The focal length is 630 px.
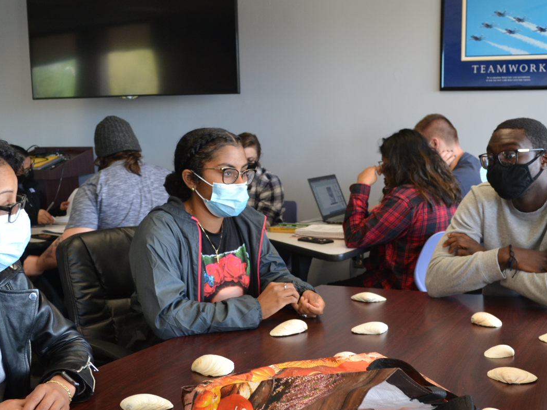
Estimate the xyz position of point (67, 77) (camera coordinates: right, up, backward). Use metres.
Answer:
(-1.69, 1.05, -5.33)

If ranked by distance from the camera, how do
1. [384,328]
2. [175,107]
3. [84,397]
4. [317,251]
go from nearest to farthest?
[84,397] → [384,328] → [317,251] → [175,107]

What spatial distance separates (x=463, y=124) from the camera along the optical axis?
13.3ft

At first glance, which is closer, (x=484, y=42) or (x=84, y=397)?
(x=84, y=397)

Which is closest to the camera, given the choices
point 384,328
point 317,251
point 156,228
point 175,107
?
point 384,328

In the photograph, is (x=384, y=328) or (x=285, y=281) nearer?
(x=384, y=328)

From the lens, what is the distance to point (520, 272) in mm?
1791

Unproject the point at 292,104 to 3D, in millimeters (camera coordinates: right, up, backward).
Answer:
(145, 743, -4663)

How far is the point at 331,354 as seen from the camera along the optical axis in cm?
137

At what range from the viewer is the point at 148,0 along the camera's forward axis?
16.1 ft

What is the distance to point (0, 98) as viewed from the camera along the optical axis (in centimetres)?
593

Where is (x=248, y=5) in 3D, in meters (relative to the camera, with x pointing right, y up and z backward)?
(-0.18, 1.48, -4.72)

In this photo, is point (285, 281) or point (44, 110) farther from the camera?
point (44, 110)

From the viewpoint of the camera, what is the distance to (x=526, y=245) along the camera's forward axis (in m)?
1.97

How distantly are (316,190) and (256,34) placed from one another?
1.37 meters

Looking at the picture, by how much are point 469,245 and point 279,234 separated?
1743mm

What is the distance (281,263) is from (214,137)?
0.47 metres

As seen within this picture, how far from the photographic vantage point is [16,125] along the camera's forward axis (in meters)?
5.89

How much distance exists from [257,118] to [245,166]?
2859mm

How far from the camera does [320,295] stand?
1.86m

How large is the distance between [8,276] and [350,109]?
339 centimetres

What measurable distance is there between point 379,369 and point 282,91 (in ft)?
13.1

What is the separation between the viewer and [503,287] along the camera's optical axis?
198 cm
